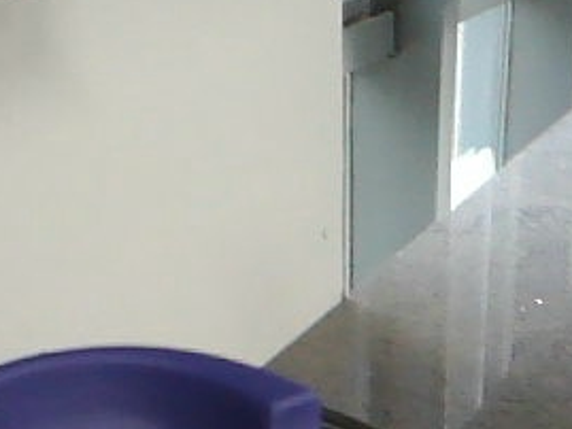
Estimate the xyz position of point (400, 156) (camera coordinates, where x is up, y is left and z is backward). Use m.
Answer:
(0.099, -0.193, -1.826)

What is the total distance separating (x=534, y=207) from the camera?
1.058 m

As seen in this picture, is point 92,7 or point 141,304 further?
point 141,304

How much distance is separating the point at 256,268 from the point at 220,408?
615mm

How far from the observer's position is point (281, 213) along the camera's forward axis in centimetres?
74.4

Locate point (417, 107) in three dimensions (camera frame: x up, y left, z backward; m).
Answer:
(0.179, -0.217, -1.797)

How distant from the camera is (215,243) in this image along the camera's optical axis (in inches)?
26.17

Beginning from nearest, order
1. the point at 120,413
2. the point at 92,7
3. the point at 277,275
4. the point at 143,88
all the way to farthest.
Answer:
the point at 120,413
the point at 92,7
the point at 143,88
the point at 277,275

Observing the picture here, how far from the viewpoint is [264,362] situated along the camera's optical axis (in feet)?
2.500

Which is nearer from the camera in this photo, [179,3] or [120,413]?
[120,413]

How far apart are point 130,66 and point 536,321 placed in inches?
16.00

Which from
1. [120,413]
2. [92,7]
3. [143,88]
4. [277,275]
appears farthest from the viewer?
[277,275]

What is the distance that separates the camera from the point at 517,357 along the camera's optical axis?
0.762 meters

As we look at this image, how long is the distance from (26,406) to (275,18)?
1.975ft

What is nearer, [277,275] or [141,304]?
[141,304]

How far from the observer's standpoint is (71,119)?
20.44 inches

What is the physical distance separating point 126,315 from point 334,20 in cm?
29.4

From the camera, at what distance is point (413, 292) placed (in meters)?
0.863

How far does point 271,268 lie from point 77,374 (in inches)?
24.99

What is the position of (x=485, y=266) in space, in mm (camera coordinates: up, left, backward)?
(-44, -167, -915)

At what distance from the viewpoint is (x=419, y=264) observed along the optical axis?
3.020 feet

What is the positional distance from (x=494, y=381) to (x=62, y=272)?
1.090ft

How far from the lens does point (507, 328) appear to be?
0.804 metres
